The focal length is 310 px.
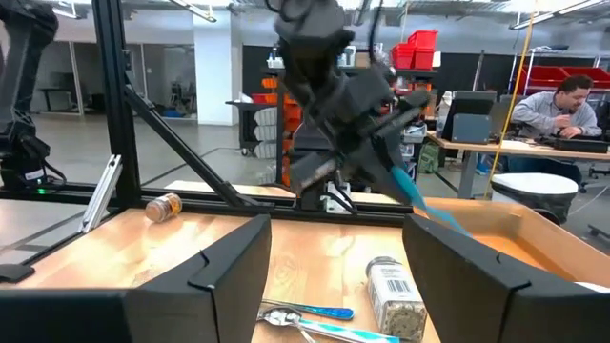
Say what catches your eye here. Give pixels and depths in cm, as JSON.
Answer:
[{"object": "person", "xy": [573, 95], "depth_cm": 221.6}]

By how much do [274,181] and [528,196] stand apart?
1.91 metres

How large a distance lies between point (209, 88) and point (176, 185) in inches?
182.72

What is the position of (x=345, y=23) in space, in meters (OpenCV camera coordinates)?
(0.036, -0.137, 0.279)

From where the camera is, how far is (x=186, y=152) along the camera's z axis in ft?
1.85

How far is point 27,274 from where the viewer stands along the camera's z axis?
381 mm

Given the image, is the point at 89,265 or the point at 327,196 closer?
the point at 89,265

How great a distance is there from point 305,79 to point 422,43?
1.91 meters

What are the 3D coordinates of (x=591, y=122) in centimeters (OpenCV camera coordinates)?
(213.3, -38.0, 227.6)

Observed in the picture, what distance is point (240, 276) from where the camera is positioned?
2.86 inches

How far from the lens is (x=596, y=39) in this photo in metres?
3.78

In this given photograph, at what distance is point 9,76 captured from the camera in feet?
1.94

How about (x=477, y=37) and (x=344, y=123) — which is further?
(x=477, y=37)

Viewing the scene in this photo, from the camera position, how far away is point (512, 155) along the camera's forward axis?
7.076 ft

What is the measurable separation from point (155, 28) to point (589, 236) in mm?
5785

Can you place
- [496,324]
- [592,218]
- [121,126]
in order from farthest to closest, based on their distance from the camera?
[592,218] → [121,126] → [496,324]

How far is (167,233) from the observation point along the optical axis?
20.16 inches

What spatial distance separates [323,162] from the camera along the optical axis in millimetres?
313
